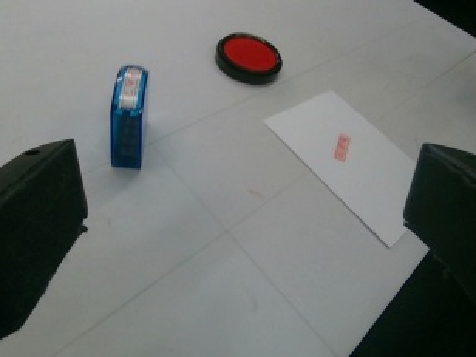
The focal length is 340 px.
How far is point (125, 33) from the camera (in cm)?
33.4
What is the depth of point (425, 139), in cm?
34.4
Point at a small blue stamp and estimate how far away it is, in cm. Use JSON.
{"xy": [127, 116], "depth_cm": 20.4}
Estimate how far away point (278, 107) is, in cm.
32.0
